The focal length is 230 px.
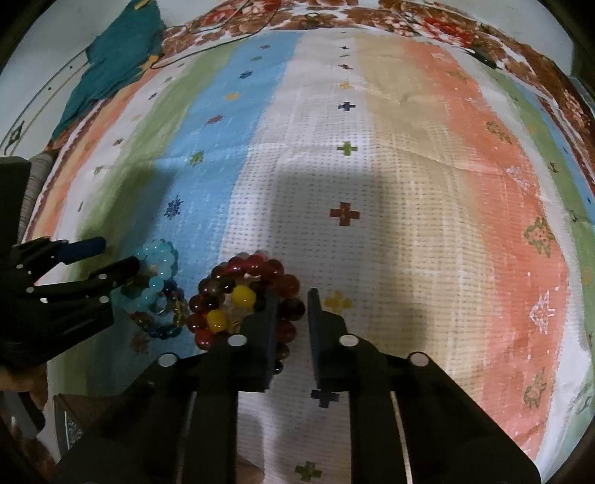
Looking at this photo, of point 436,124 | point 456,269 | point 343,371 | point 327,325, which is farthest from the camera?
point 436,124

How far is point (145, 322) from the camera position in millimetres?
139

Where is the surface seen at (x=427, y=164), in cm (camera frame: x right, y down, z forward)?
(10.5, -6.3, 15.6)

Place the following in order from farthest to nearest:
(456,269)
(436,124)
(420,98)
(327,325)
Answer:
(420,98) → (436,124) → (456,269) → (327,325)

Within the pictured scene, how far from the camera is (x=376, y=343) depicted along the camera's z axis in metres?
0.117

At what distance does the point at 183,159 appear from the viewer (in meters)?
0.200

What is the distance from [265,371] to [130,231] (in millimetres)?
192

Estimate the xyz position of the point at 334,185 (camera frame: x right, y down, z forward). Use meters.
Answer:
(0.027, -0.042, 0.160)

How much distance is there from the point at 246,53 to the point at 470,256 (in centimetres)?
44.5

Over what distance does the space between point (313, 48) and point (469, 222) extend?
1.162 ft

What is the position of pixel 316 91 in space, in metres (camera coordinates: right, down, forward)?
(0.021, -0.166, 0.212)

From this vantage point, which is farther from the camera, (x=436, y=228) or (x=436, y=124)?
(x=436, y=124)

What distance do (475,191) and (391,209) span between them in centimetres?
8.4

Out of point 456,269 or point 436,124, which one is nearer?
point 456,269

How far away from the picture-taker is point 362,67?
0.766 feet

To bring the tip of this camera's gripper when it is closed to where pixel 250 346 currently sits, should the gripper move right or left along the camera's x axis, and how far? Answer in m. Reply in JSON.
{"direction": "left", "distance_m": 0.018}

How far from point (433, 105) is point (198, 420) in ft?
1.005

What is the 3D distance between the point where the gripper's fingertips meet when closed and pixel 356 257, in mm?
46

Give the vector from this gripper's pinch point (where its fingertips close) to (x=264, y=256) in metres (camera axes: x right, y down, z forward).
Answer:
(-0.022, -0.028, 0.016)

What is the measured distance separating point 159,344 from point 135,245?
92 millimetres

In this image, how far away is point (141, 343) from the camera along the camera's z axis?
135mm

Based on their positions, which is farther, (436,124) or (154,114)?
(154,114)

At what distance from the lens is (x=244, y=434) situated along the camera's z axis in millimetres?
103

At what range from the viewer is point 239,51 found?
1.012 ft

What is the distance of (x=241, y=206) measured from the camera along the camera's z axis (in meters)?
0.164

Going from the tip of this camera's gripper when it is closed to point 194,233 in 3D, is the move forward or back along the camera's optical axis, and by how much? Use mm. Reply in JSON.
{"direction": "forward", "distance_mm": 33}

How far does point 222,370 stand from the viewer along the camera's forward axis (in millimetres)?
62
